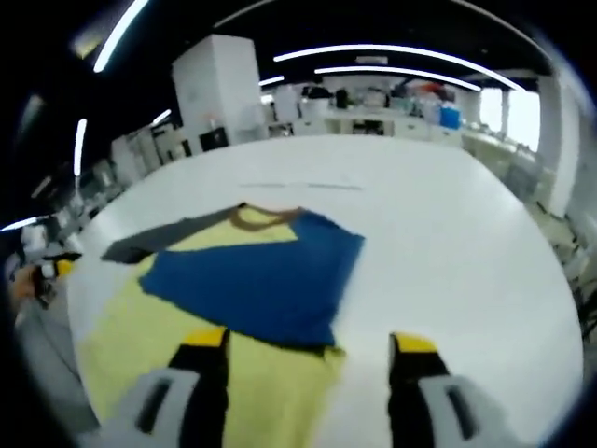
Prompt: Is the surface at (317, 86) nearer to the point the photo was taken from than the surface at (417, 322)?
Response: No.

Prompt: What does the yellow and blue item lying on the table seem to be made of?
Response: It seems to be made of soft fabric.

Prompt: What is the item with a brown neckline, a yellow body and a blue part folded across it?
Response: It looks like a shirt.

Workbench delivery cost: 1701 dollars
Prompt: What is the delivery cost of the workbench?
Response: 1701 dollars

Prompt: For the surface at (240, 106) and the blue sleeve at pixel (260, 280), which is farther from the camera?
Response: the surface at (240, 106)

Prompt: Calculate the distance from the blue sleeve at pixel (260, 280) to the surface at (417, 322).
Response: Around 0.168 m, point to point.

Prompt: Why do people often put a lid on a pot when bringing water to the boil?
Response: A lid traps heat, so the water boils sooner.

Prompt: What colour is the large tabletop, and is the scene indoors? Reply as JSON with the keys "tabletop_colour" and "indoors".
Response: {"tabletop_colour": "white", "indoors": true}

